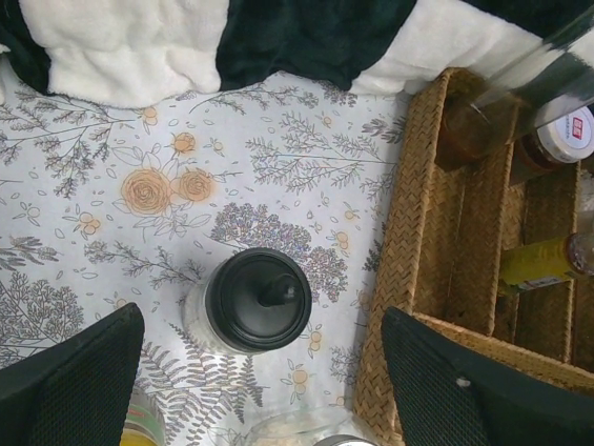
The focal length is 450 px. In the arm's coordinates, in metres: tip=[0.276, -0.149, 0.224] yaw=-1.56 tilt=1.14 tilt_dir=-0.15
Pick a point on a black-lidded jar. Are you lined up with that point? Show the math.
Black-lidded jar: pixel (247, 305)
Where the gripper would land if lowered vertically: (172, 344)
Error right in the image ≈ 0.026 m
Error up in the image ≈ 0.018 m
Image right, in the arm's axes = (cos(yaw), sin(yaw)) = (cos(-1.56), sin(-1.56)) = (0.011, -1.000)
Image up, in the arm's axes = (-sin(yaw), cos(yaw)) = (1.000, 0.011)
Move = error right × image right + error up × image up = 0.026 × (0.011, -1.000) + 0.018 × (1.000, 0.011) = (0.018, -0.026) m
New position = tip + move = (0.276, -0.149) + (0.018, -0.026) = (0.294, -0.175) m
Length of the move = √(0.018² + (-0.026)²) = 0.032 m
Lined up (within 0.02 m)? 0.032 ≥ 0.02, so no
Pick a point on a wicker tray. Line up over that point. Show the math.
Wicker tray: pixel (557, 330)
Where the gripper would land if lowered vertically: (172, 344)
Error right in the image ≈ 0.342 m
Error up in the image ≈ 0.017 m
Image right, in the arm's axes = (cos(yaw), sin(yaw)) = (cos(-1.56), sin(-1.56)) = (0.011, -1.000)
Image up, in the arm's axes = (-sin(yaw), cos(yaw)) = (1.000, 0.011)
Move = error right × image right + error up × image up = 0.342 × (0.011, -1.000) + 0.017 × (1.000, 0.011) = (0.021, -0.342) m
New position = tip + move = (0.276, -0.149) + (0.021, -0.342) = (0.297, -0.491) m
Length of the move = √(0.021² + (-0.342)²) = 0.343 m
Lined up already (within 0.02 m)? 0.343 ≥ 0.02, so no
